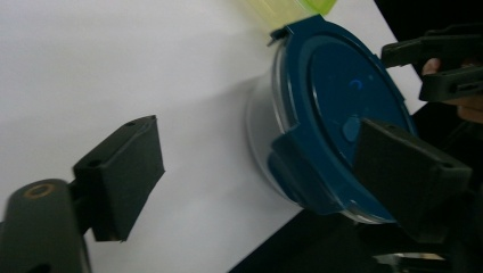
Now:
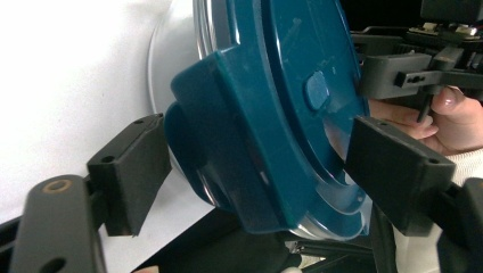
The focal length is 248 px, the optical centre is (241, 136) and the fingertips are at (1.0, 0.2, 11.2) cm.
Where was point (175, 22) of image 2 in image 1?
[261, 94]
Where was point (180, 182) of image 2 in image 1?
[277, 197]
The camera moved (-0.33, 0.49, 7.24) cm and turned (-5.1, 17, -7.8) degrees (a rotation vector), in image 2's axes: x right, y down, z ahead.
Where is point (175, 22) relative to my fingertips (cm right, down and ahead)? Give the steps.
In image 1: (261, 94)
Lens distortion: small
Without the rotation = (261, 94) rotated by (5.1, -17, 7.8) degrees = (194, 68)
Parallax in y = 68 - 22 = 46 px
Pixels from centre = 68 - 136 = -68 px
Depth = (focal length * move down - pixels from centre * move ahead) / parallax = (248 * 0.49 - (-68) * 7.24) / 46 = (121.52 - (-492.32)) / 46 = 613.84 / 46 = 13.3 cm
Right of the camera = (x - centre x) * depth / focal length = (175 - 241) * 13.3 / 248 = -3.5 cm
Down from the camera = (y - centre y) * depth / focal length = (22 - 136) * 13.3 / 248 = -6.1 cm
Offset = (right, down, depth) - fingertips = (-3.5, -6.1, 13.3) - (1.0, 0.2, 11.2) = (-4.5, -6.3, 2.1) cm
Would closing now pinch that exact spot? no
